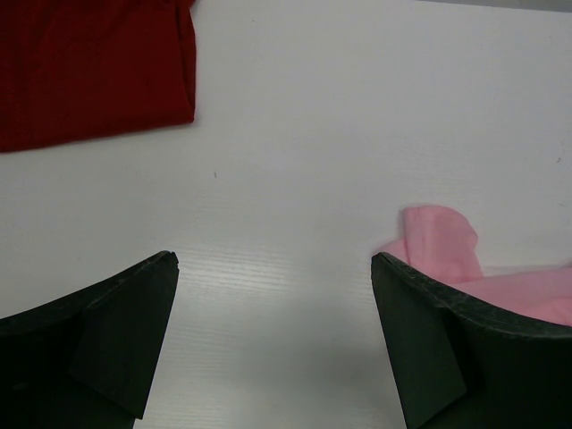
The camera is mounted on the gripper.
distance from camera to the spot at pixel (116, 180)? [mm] ~359 millimeters
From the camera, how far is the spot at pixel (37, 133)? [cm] ~35.8 centimeters
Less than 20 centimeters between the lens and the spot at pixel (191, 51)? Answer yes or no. No
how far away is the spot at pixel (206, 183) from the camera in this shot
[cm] ~36.0 centimeters
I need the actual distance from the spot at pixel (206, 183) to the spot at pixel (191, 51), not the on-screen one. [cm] ~15.4 centimeters
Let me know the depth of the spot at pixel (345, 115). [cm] ~37.8 centimeters
